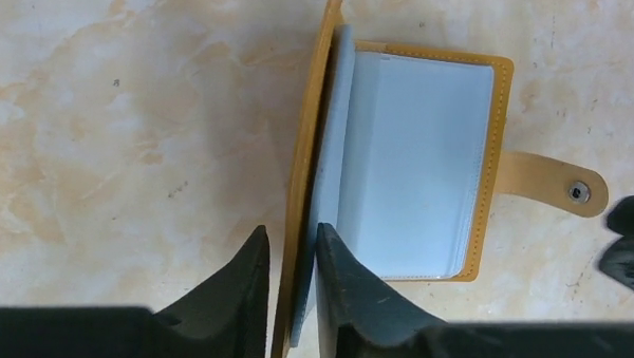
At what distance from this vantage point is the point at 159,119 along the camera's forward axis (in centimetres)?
16.5

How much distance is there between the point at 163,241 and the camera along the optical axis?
17.4 centimetres

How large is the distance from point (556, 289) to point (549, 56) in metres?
0.132

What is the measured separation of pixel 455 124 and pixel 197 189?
10.8 cm

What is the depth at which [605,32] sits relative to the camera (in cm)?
24.7

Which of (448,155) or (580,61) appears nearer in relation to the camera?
(448,155)

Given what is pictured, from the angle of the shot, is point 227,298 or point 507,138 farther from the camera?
point 507,138

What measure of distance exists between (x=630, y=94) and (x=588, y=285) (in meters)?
0.114

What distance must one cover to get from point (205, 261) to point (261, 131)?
0.057 metres

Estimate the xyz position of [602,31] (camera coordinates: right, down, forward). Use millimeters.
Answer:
(151, -78, 246)

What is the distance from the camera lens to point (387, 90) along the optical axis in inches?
7.12

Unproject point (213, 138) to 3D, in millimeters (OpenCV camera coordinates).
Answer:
(-40, -15, 175)

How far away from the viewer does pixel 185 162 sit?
0.172 meters

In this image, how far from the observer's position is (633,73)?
0.261 metres

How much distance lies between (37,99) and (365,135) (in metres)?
0.118

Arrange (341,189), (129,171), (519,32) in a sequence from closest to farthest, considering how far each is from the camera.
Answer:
(129,171) < (341,189) < (519,32)

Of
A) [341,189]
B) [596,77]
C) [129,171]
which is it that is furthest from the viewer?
[596,77]

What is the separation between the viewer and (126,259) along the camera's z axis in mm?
170

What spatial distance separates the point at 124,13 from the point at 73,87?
1.22 inches

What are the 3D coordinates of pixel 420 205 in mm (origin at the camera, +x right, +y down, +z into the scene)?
(43, 11, 193)

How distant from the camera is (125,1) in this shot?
0.154 m

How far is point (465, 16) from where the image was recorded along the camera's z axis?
21.0cm
